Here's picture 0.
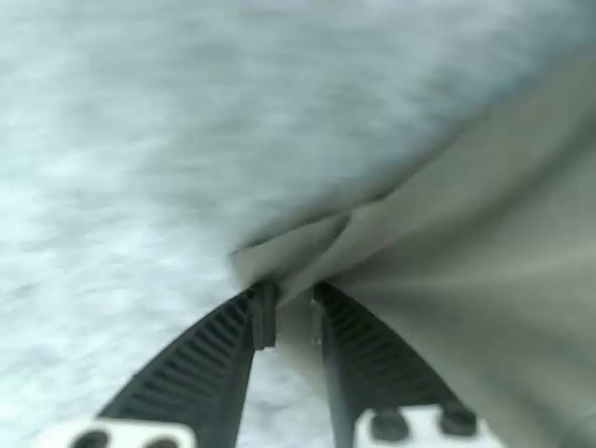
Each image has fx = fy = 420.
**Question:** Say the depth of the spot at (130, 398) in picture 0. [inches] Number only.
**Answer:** 3.4

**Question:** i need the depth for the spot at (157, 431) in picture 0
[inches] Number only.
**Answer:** 2.9

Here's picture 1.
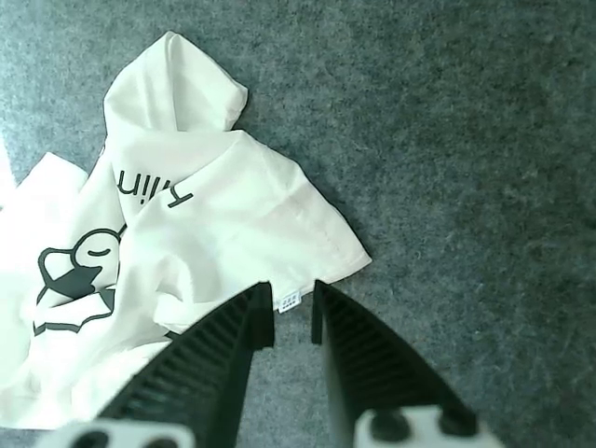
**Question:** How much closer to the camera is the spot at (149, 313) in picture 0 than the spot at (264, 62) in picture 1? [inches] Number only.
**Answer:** 2.9

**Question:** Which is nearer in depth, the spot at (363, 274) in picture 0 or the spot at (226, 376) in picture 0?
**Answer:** spot at (226, 376) in picture 0

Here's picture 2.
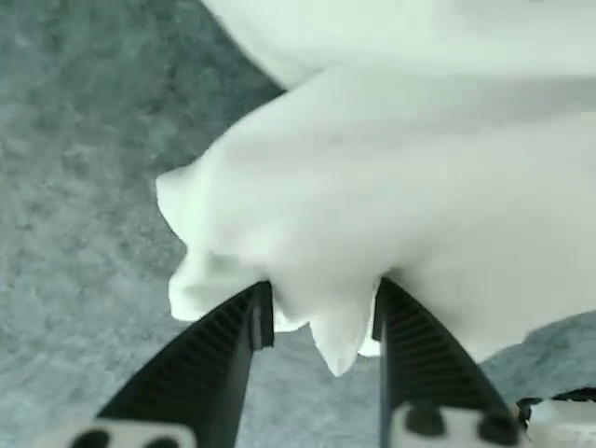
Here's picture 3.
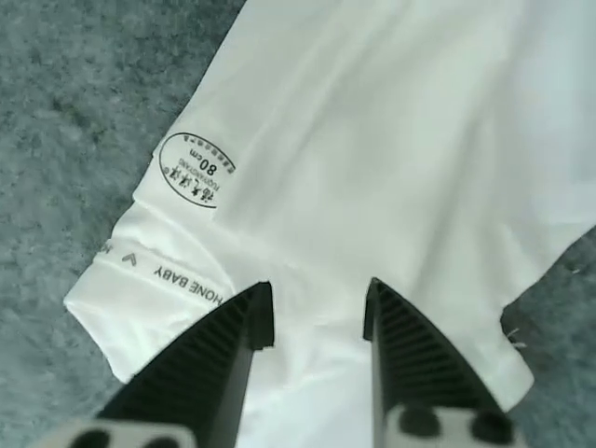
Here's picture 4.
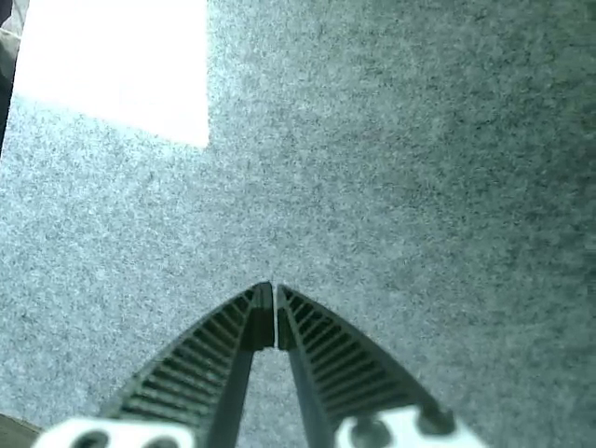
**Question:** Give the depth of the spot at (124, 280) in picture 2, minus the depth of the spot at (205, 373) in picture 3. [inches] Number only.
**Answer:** 1.5

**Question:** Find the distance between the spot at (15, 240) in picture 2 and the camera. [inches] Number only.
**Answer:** 4.5

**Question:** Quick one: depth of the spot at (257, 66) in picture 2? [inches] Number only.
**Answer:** 4.0

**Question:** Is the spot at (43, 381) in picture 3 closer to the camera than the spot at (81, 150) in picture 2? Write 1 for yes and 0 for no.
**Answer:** 0

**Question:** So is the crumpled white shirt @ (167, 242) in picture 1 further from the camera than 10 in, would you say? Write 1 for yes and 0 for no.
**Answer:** 0

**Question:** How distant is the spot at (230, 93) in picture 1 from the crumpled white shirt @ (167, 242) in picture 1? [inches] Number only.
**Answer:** 3.0

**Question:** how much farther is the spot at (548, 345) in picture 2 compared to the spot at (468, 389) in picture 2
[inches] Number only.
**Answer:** 4.5

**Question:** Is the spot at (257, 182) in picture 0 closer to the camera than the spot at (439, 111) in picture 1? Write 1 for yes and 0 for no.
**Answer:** 1

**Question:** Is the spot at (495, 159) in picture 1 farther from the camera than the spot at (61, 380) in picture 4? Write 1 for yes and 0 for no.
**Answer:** 0

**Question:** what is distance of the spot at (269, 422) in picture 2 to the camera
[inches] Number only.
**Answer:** 7.5

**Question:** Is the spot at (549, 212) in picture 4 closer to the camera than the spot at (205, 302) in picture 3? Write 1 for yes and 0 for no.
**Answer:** 0

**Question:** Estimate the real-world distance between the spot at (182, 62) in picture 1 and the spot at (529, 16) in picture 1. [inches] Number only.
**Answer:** 6.3

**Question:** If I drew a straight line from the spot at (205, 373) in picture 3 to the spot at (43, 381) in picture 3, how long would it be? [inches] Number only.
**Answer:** 6.3

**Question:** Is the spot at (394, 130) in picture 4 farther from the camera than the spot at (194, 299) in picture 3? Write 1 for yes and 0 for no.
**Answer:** 1

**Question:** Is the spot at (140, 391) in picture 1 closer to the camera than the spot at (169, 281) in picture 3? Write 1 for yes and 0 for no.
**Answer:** 1

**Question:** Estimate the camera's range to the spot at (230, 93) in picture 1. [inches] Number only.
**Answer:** 7.8

